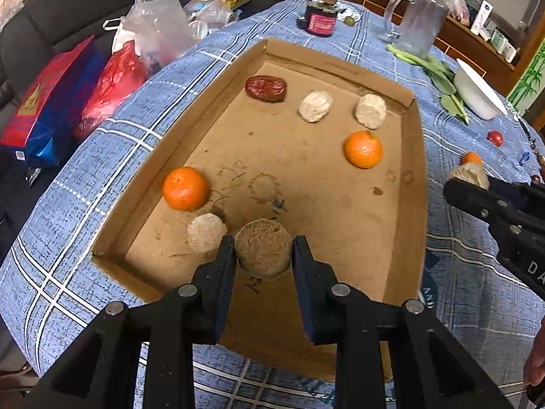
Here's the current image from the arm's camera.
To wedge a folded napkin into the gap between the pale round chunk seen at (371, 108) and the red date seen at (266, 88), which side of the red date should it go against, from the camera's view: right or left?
right
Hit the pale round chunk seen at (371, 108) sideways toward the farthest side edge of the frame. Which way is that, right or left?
left
